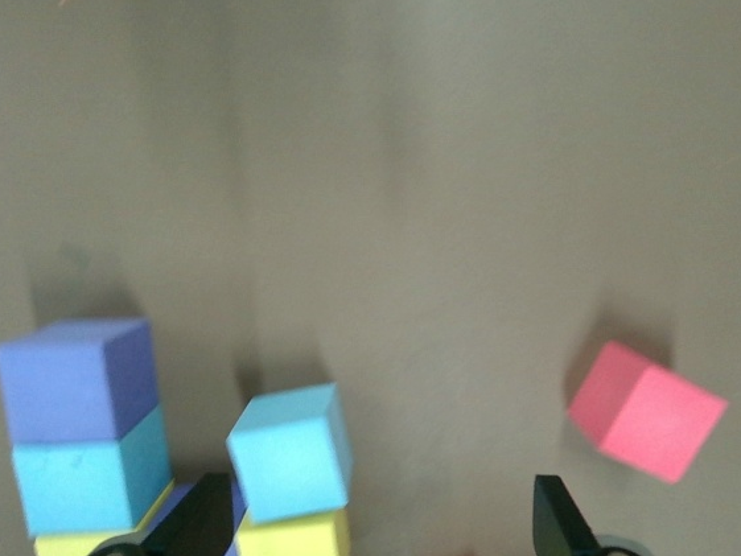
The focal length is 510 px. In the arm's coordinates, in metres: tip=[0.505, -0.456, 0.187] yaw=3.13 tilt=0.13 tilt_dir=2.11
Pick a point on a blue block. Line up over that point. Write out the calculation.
Blue block: pixel (77, 378)
Spot straight below the gripper: (379, 344)
Gap right in the picture ≈ -0.170 m
Gap up in the picture ≈ 0.003 m
Picture right, in the arm's axes = (cos(yaw), sin(yaw)) = (cos(3.13), sin(3.13)) = (-1.000, 0.012)
Picture up, in the arm's axes = (-sin(yaw), cos(yaw)) = (-0.012, -1.000)
Move = gap right * picture right + gap up * picture up = -0.170 * (-1.000, 0.012) + 0.003 * (-0.012, -1.000) = (0.170, -0.005) m
Goal = tip + move = (0.505, -0.456) + (0.170, -0.005) = (0.675, -0.461) m
Distance to move = sqrt(0.170^2 + (-0.005)^2) = 0.170 m
Lined up before the move (within 0.02 m)? 0.170 >= 0.02, so no
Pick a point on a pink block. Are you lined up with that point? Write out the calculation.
Pink block: pixel (643, 416)
Spot straight below the gripper: (379, 344)
Gap right in the picture ≈ 0.160 m
Gap up in the picture ≈ -0.035 m
Picture right, in the arm's axes = (cos(yaw), sin(yaw)) = (cos(3.13), sin(3.13)) = (-1.000, 0.012)
Picture up, in the arm's axes = (-sin(yaw), cos(yaw)) = (-0.012, -1.000)
Move = gap right * picture right + gap up * picture up = 0.160 * (-1.000, 0.012) + (-0.035) * (-0.012, -1.000) = (-0.160, 0.037) m
Goal = tip + move = (0.505, -0.456) + (-0.160, 0.037) = (0.345, -0.419) m
Distance to move = sqrt((-0.160)^2 + 0.037^2) = 0.164 m
Lined up (within 0.02 m)? 0.164 >= 0.02, so no
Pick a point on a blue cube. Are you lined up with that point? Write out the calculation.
Blue cube: pixel (83, 486)
Spot straight below the gripper: (379, 344)
Gap right in the picture ≈ -0.176 m
Gap up in the picture ≈ -0.064 m
Picture right, in the arm's axes = (cos(yaw), sin(yaw)) = (cos(3.13), sin(3.13)) = (-1.000, 0.012)
Picture up, in the arm's axes = (-sin(yaw), cos(yaw)) = (-0.012, -1.000)
Move = gap right * picture right + gap up * picture up = -0.176 * (-1.000, 0.012) + (-0.064) * (-0.012, -1.000) = (0.177, 0.062) m
Goal = tip + move = (0.505, -0.456) + (0.177, 0.062) = (0.682, -0.394) m
Distance to move = sqrt(0.177^2 + 0.062^2) = 0.188 m
Lined up (within 0.02 m)? 0.188 >= 0.02, so no
